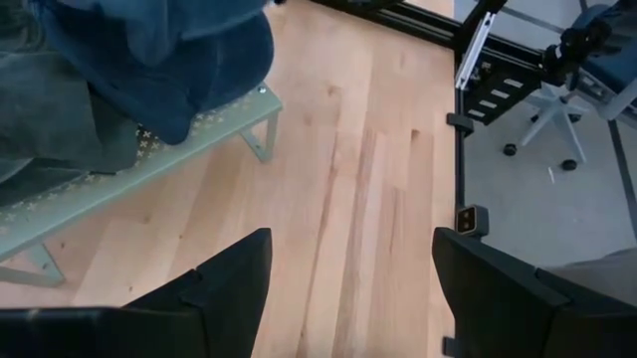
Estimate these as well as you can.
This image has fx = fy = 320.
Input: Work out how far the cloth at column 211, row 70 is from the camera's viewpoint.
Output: 31.7 cm
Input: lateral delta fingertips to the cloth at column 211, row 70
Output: left by 11.9 cm
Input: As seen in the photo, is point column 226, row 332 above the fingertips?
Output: no
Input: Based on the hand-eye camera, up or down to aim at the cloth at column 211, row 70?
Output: up
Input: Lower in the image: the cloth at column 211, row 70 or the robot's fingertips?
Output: the robot's fingertips
